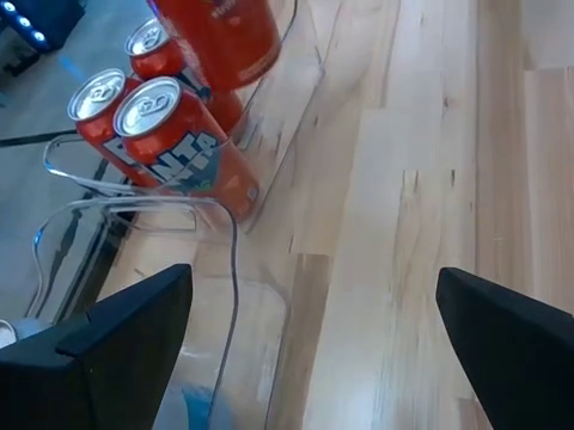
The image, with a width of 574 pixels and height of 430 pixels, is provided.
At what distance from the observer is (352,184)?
0.329 meters

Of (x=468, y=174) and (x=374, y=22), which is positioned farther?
(x=374, y=22)

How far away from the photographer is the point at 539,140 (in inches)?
11.34

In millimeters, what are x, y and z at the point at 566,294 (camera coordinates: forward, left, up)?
(232, -168, -48)

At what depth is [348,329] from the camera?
269 mm

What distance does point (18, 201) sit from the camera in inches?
82.73

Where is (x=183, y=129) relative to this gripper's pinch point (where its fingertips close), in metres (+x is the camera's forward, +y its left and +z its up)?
(0.152, 0.079, 0.078)

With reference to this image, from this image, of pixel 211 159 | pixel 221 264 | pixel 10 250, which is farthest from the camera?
pixel 10 250

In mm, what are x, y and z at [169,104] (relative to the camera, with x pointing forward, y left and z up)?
(262, 80, 75)

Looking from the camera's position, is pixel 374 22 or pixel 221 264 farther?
pixel 374 22

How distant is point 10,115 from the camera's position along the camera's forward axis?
8.799 feet

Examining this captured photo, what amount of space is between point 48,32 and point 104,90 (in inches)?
129.23

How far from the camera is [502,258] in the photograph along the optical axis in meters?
0.256

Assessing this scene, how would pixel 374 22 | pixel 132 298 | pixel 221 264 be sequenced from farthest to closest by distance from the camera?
pixel 374 22, pixel 221 264, pixel 132 298

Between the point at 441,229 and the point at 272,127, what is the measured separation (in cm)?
20.2

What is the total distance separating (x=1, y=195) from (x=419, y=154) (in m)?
2.576

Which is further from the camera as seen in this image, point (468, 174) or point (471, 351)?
point (468, 174)

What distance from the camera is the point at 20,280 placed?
1776 millimetres

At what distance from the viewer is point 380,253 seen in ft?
0.946

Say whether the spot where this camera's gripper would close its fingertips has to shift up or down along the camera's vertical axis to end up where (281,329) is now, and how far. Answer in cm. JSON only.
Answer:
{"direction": "down", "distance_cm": 6.5}

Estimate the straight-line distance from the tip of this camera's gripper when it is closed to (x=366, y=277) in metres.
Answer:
0.182

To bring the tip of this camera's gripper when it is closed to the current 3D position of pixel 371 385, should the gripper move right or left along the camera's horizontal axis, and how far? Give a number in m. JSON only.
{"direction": "right", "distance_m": 0.045}

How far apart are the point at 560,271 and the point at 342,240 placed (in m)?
0.143

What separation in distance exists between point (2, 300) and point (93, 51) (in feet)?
5.886

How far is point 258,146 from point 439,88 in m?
0.176

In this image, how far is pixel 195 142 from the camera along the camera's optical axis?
270mm

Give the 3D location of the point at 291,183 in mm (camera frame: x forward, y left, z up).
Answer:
(354, -3, 29)
